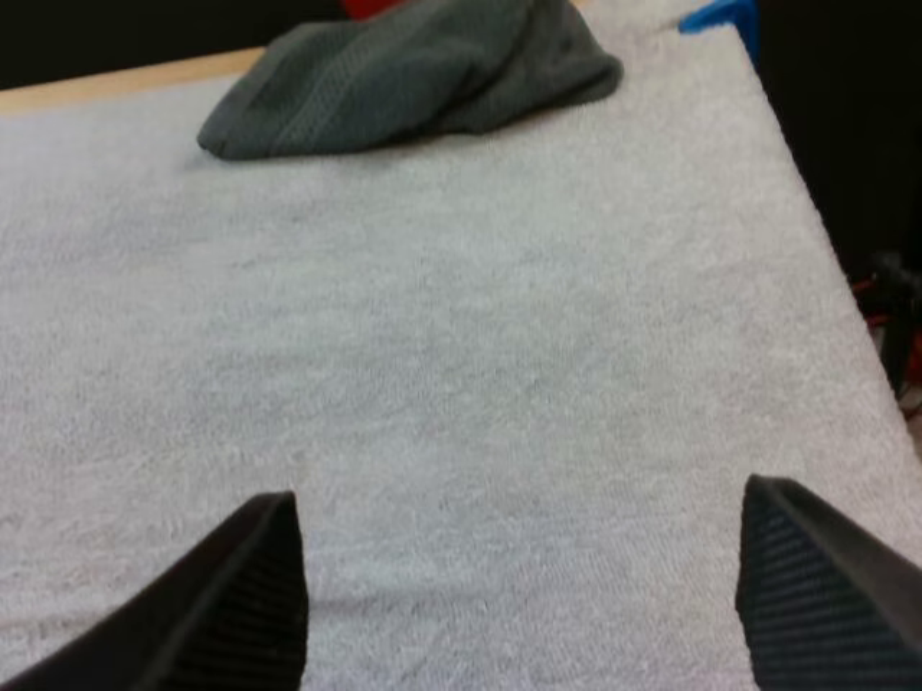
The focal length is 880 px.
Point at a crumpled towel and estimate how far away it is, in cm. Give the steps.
Pixel: (411, 72)
Endpoints: (219, 102), (598, 44)
Span in the image = √((598 - 219)² + (102 - 44)²) = 383 px
Actual span ≈ 25.6 cm
Depth = focal length · actual span / span in the image = 880 · 25.6 / 383 = 58.8 cm
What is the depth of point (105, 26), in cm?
88.9
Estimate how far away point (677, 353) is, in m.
0.422
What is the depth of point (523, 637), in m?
0.338
